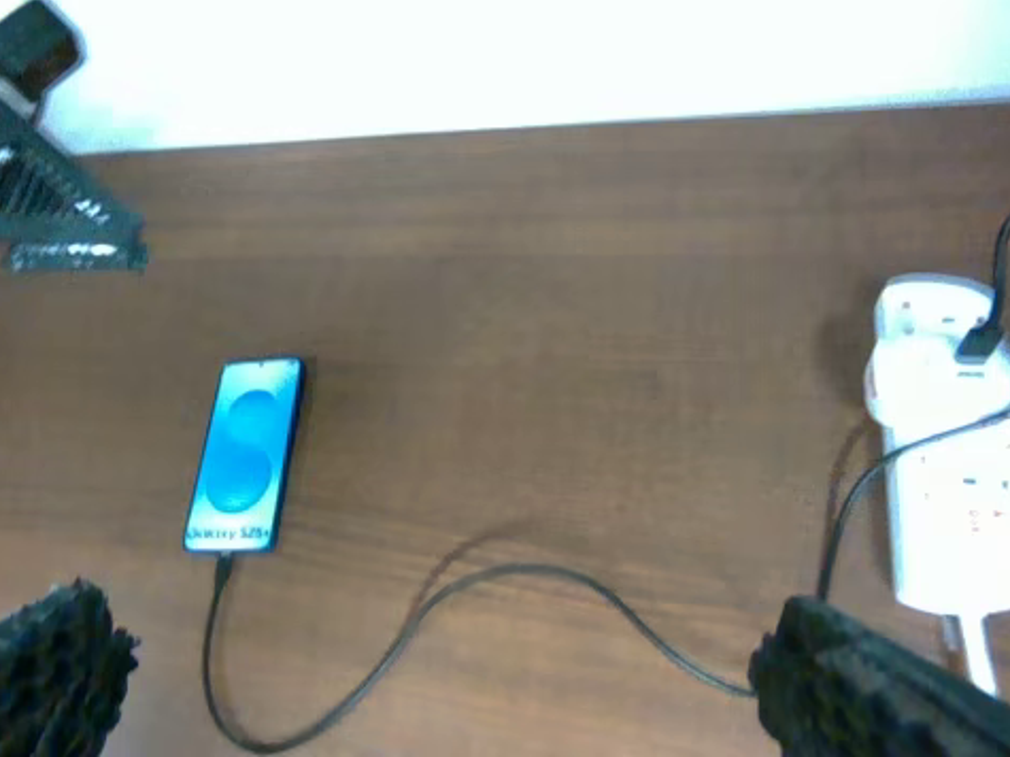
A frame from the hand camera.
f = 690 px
Operator: How long is the phone, as best you can tell?
Robot: 0.154 metres
Operator: Along the viewing direction, how far away is the phone?
Robot: 0.540 metres
